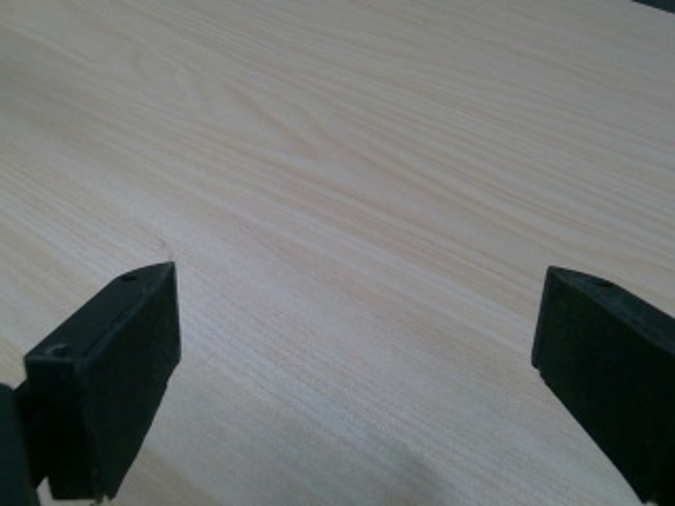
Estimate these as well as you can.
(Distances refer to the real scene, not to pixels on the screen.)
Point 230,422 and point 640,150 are 24.7 centimetres apart.
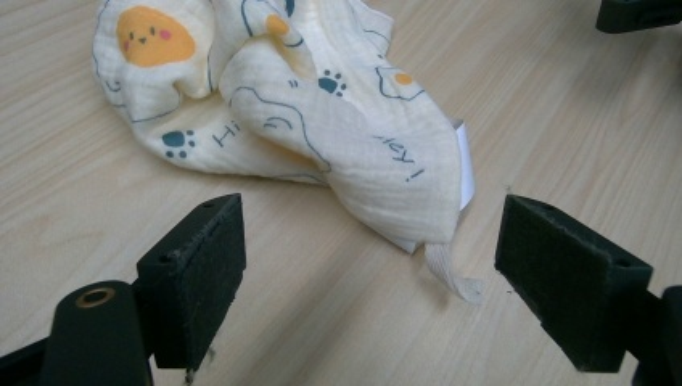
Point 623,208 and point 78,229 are 27.9 centimetres apart.
